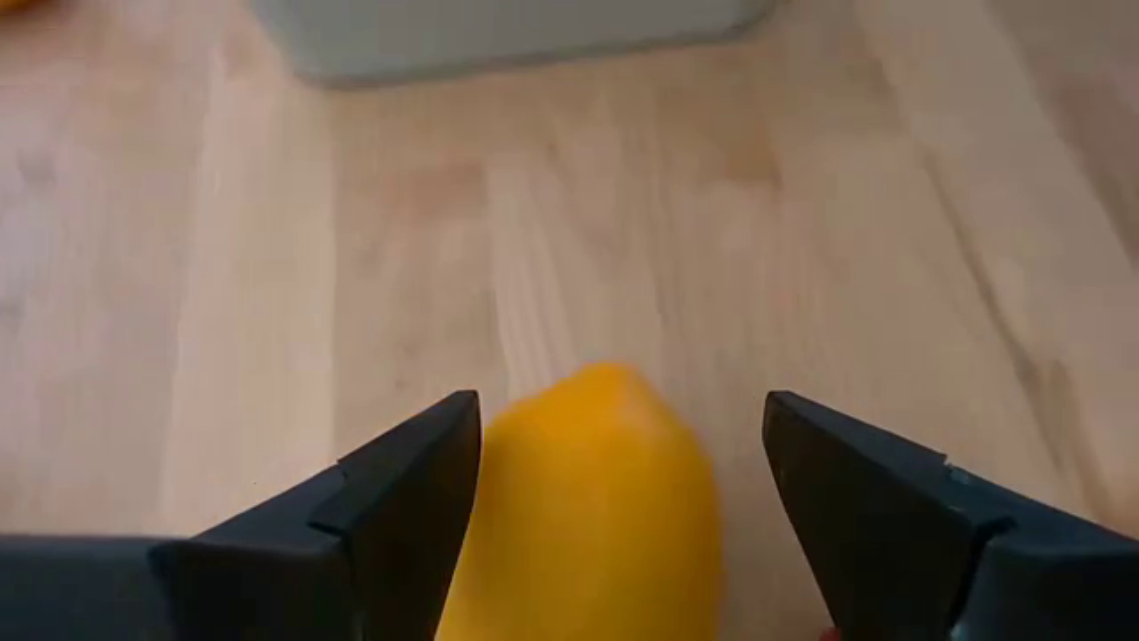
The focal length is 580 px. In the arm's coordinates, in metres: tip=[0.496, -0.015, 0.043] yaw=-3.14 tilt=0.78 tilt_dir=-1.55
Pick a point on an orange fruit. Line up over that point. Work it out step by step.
Orange fruit: pixel (588, 508)
Where the gripper would land: (626, 431)
Gap right in the picture ≈ -0.008 m
Gap up in the picture ≈ -0.015 m
Picture right, in the arm's axes = (cos(yaw), sin(yaw)) = (cos(-3.14), sin(-3.14)) = (-1.000, -0.002)
Picture up, in the arm's axes = (-sin(yaw), cos(yaw)) = (0.002, -1.000)
Move = gap right · picture right + gap up · picture up = -0.008 · (-1.000, -0.002) + (-0.015) · (0.002, -1.000) = (0.008, 0.015) m
New position = tip + move = (0.496, -0.015) + (0.008, 0.015) = (0.504, 0.000) m
Length of the move = √(0.008² + 0.015²) = 0.017 m
Lined up before moving (within 0.02 m)? 0.017 < 0.02, so yes
